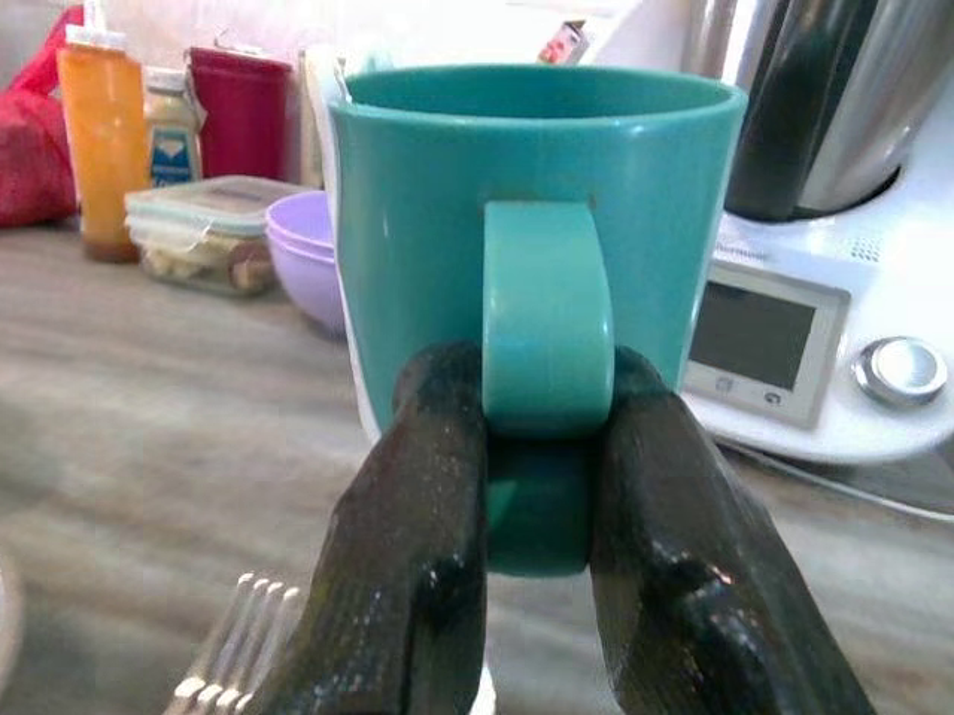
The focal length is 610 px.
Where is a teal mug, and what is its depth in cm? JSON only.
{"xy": [531, 207], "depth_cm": 8.5}
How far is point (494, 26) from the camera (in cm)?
60.0
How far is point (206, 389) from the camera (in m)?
0.318
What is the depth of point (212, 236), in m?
0.415
